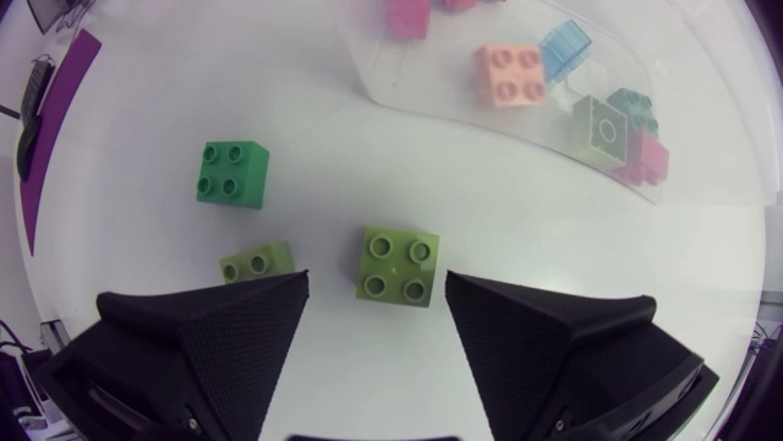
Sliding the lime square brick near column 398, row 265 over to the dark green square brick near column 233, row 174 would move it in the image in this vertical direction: up.
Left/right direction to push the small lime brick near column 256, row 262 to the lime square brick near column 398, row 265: right.
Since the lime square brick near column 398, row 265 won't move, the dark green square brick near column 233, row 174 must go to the right in the image to meet it.
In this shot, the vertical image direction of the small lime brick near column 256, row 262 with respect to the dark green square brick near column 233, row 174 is down.
